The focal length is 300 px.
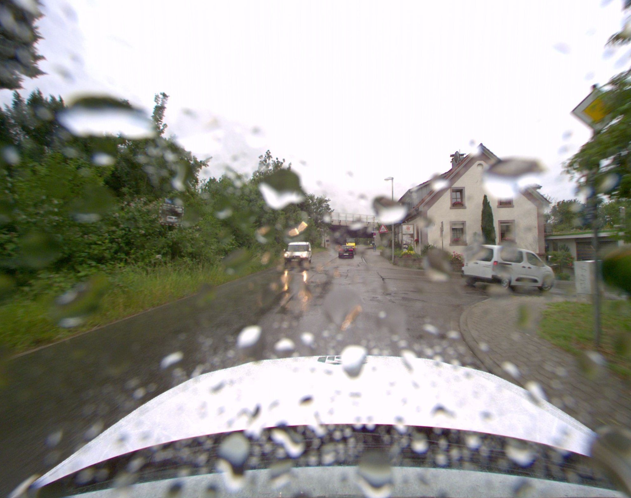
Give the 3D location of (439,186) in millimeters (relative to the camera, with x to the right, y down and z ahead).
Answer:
(9593, -4757, 22084)

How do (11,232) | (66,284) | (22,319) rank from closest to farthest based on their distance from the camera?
(22,319) < (11,232) < (66,284)

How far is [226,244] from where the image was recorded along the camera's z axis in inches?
630

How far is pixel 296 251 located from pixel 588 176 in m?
19.5

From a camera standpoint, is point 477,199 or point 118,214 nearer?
point 118,214

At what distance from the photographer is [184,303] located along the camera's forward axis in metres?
9.66

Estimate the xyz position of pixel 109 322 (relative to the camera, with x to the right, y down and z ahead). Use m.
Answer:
(-4.27, 1.51, 6.64)

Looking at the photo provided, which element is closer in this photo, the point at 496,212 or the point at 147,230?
the point at 147,230

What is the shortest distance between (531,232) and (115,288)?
25.3m

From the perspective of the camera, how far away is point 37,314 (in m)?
5.40

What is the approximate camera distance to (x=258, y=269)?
1780 cm

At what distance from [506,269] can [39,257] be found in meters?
14.2

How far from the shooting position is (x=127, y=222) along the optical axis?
10111 millimetres

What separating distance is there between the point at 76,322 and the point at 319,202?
236 feet

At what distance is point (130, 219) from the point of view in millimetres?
10148

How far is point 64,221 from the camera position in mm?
8593

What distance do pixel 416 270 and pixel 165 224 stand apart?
13794 mm

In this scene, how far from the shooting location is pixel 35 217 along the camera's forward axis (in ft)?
23.5

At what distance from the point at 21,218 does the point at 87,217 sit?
4.11m

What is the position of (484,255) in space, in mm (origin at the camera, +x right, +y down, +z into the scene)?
(6837, 273, 11546)

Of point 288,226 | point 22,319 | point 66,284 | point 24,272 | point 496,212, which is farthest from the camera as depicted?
point 288,226

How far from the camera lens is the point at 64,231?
8.07 metres

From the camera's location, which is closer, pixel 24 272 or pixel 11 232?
pixel 11 232
